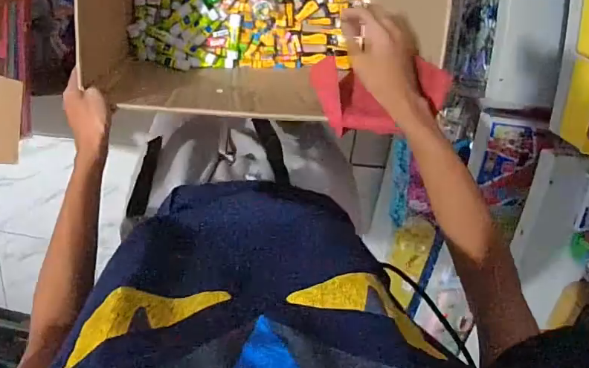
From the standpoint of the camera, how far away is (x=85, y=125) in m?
0.50

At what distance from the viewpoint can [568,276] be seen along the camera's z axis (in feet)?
2.96

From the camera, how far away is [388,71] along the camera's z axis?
51.4 centimetres

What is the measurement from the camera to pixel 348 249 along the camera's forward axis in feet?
1.52

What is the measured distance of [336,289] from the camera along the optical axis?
13.23 inches

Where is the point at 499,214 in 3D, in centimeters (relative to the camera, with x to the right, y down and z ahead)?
(53.5, 8.9, 110.0)

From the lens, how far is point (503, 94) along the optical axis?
98.8cm

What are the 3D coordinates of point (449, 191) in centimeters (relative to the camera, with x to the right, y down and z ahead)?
(17.0, 1.1, 48.2)

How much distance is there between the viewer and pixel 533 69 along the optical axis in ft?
3.11

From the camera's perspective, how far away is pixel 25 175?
1.29m

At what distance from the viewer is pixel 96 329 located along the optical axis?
0.28 metres
